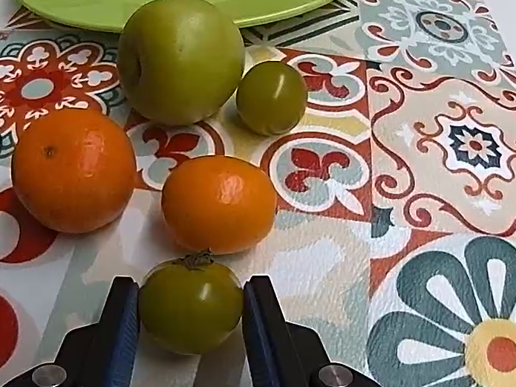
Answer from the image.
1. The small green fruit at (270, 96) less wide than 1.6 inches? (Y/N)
Y.
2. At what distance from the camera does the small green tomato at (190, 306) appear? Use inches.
4.3
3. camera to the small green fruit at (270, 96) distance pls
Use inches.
6.3
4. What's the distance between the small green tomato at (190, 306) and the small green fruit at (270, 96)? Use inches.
3.3
